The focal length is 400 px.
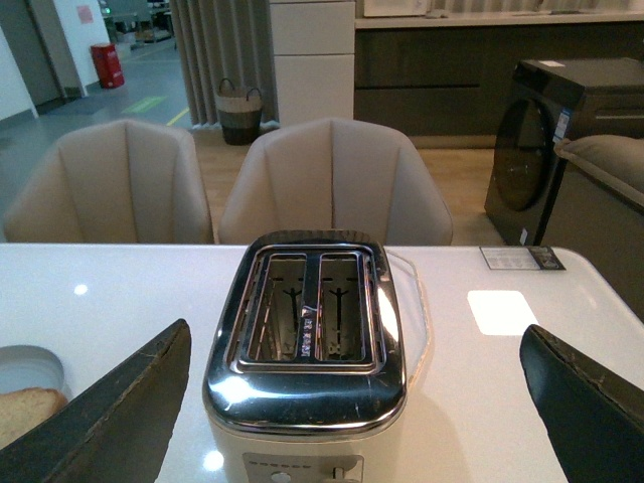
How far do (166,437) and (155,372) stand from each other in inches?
0.72

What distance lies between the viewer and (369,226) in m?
0.945

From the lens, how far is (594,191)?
4.744 ft

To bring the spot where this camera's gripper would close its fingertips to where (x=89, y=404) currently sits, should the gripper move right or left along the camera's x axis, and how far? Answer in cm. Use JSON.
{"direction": "left", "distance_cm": 4.9}

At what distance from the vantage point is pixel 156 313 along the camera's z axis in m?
0.638

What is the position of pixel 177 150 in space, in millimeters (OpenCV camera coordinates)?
(-341, -226, 942)

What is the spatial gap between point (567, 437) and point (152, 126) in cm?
106.1

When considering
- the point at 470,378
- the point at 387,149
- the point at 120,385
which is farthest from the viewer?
the point at 387,149

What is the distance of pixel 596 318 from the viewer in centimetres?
61.5

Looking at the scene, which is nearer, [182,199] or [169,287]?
[169,287]

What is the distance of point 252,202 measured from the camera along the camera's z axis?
34.56 inches

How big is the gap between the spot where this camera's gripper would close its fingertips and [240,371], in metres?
0.226

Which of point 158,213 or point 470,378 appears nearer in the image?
point 470,378

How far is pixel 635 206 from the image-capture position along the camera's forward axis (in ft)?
4.088

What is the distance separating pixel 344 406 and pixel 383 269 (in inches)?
6.43

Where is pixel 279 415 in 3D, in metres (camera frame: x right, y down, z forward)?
(-0.029, 0.116, 0.274)

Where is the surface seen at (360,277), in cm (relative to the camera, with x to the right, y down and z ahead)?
(3.8, 3.1, 39.8)

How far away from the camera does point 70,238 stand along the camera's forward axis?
98.3 cm

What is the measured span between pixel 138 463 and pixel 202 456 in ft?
1.374

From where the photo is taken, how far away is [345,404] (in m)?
0.279

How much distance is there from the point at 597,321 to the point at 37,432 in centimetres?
72.6

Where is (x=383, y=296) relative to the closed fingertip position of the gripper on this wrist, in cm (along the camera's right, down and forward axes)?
(4.9, 2.4, 27.2)

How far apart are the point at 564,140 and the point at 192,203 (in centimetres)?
148.6

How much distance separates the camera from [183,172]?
92.8 centimetres

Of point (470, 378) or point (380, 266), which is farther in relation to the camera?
point (470, 378)

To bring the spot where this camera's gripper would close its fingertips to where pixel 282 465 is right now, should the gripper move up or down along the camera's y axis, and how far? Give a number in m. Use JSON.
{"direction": "down", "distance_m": 0.142}

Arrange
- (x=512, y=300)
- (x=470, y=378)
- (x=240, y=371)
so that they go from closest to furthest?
(x=240, y=371) → (x=470, y=378) → (x=512, y=300)
